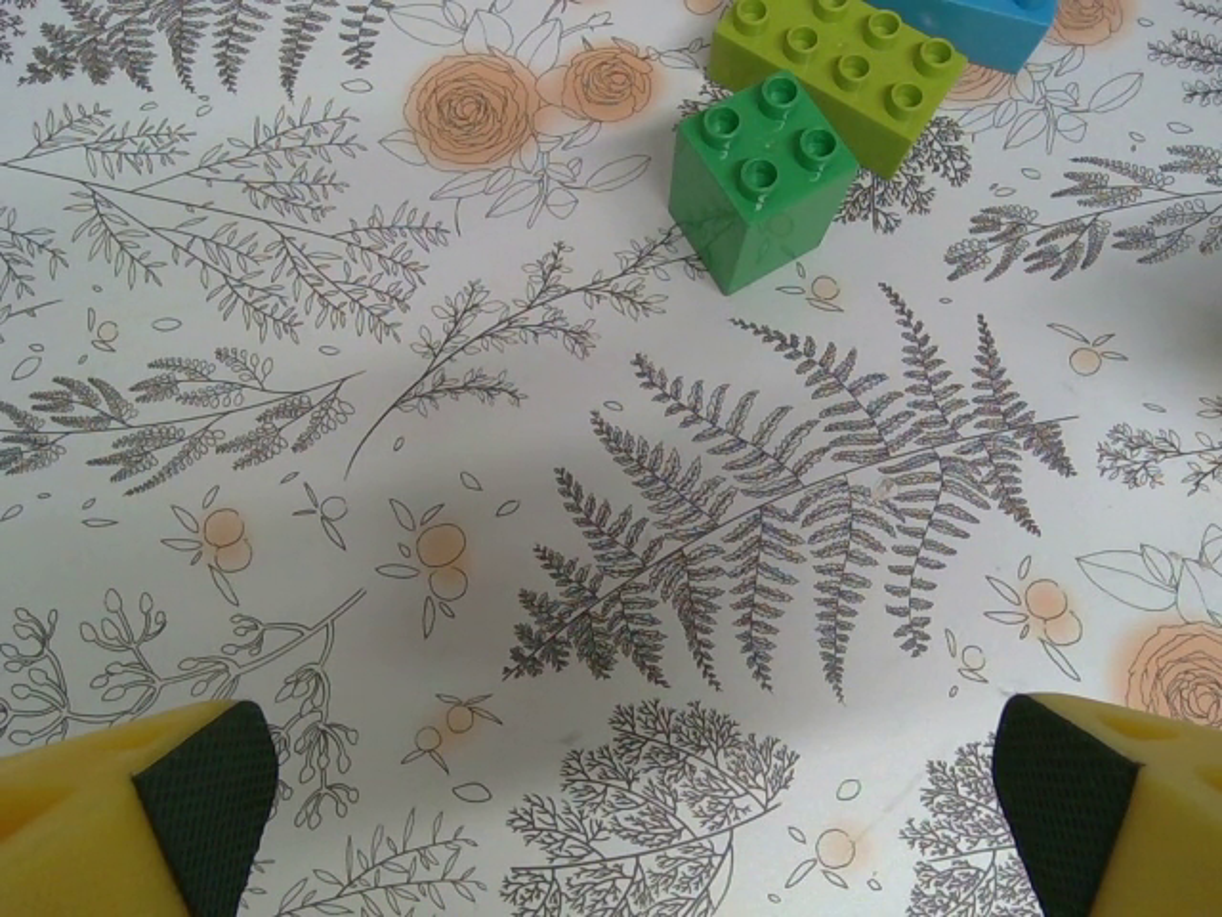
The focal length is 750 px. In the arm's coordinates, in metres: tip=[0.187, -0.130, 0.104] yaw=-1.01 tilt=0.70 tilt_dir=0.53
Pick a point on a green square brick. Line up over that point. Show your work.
Green square brick: at (760, 176)
Where the gripper would land: (622, 691)
Error right in the picture ~ 0.034 m
Error up in the picture ~ 0.117 m
Picture right, in the arm's axes = (cos(yaw), sin(yaw)) = (cos(-1.01), sin(-1.01)) = (0.532, -0.847)
Picture up, in the arm's axes = (-sin(yaw), cos(yaw)) = (0.847, 0.532)
Move = error right * picture right + error up * picture up = 0.034 * (0.532, -0.847) + 0.117 * (0.847, 0.532) = (0.117, 0.033) m
Target = tip + move = (0.187, -0.130) + (0.117, 0.033) = (0.304, -0.097) m
Length of the move = sqrt(0.117**2 + 0.033**2) = 0.122 m
Already lined up (within 0.02 m)? 0.122 >= 0.02, so no
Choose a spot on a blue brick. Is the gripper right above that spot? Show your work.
Blue brick: at (999, 33)
Where the gripper would land: (622, 691)
Error right in the picture ~ 0.111 m
Error up in the picture ~ 0.178 m
Picture right, in the arm's axes = (cos(yaw), sin(yaw)) = (cos(-1.01), sin(-1.01)) = (0.532, -0.847)
Picture up, in the arm's axes = (-sin(yaw), cos(yaw)) = (0.847, 0.532)
Move = error right * picture right + error up * picture up = 0.111 * (0.532, -0.847) + 0.178 * (0.847, 0.532) = (0.210, 0.001) m
Target = tip + move = (0.187, -0.130) + (0.210, 0.001) = (0.397, -0.129) m
Length of the move = sqrt(0.210**2 + 0.001**2) = 0.210 m
Lined up (within 0.02 m)? 0.210 >= 0.02, so no
